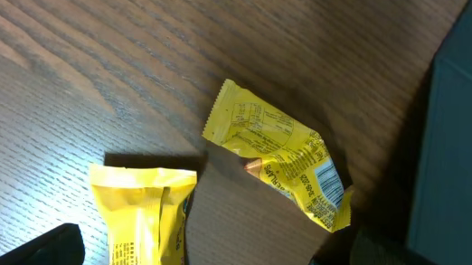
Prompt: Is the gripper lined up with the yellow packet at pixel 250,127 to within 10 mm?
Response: no

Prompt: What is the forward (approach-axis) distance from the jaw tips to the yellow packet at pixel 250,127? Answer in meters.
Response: 0.075 m

